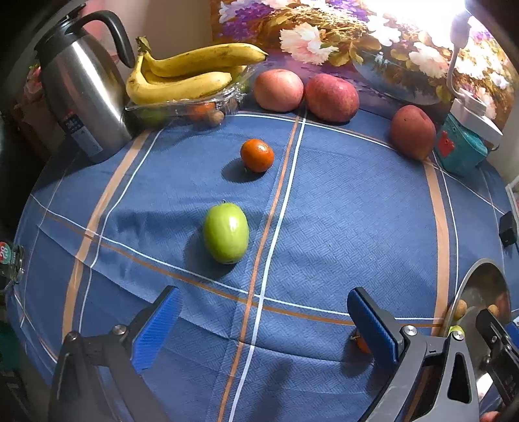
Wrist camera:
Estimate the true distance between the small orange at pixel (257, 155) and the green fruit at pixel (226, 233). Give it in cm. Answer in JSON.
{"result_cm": 8.8}
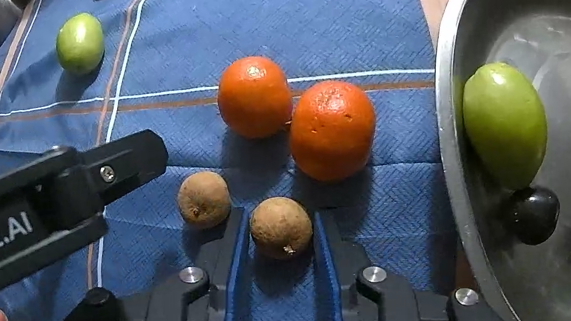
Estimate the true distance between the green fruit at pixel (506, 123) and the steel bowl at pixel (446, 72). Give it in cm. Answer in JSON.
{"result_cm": 3.1}
